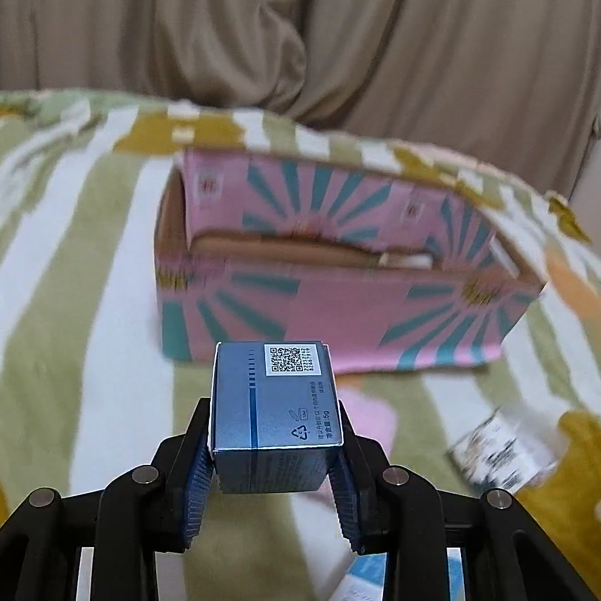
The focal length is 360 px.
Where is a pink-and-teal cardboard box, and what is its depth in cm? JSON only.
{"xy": [392, 270], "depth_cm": 22.3}
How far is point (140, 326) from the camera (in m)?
0.286
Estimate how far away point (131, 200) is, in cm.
41.6
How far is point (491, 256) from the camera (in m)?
0.324
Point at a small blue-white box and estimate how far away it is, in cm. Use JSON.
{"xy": [275, 415], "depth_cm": 9.9}
